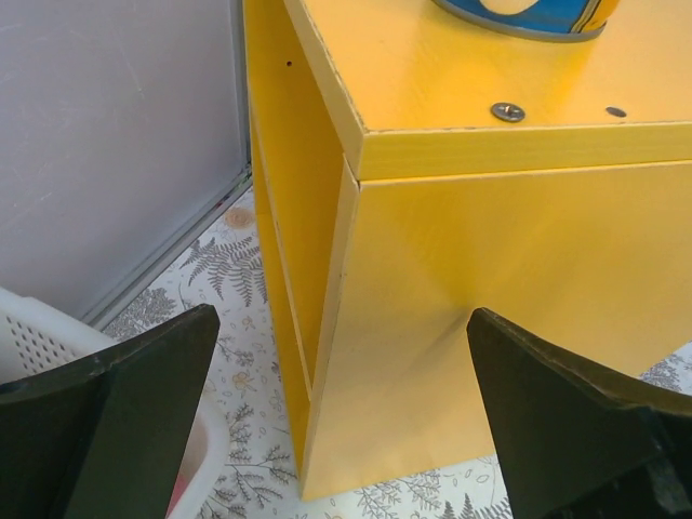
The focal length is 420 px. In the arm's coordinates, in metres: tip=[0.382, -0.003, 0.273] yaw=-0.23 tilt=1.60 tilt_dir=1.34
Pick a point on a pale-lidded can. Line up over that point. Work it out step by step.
Pale-lidded can: at (556, 21)
Spot straight below the gripper: (337, 318)
Offset right in the image ≈ 0.057 m
Offset up in the image ≈ 0.055 m
Image right, in the arm's axes = (cos(yaw), sin(yaw)) = (cos(-0.23), sin(-0.23)) = (0.974, -0.228)
Image up, in the arm's axes = (-sin(yaw), cos(yaw)) = (0.228, 0.974)
Move = offset right × image right + offset up × image up = 0.057 × (0.974, -0.228) + 0.055 × (0.228, 0.974) = (0.068, 0.041) m
New position = tip + move = (0.382, -0.003) + (0.068, 0.041) = (0.450, 0.038) m
Distance to move = √(0.068² + 0.041²) = 0.079 m
Lined up to begin with (within 0.02 m)? 0.079 ≥ 0.02, so no
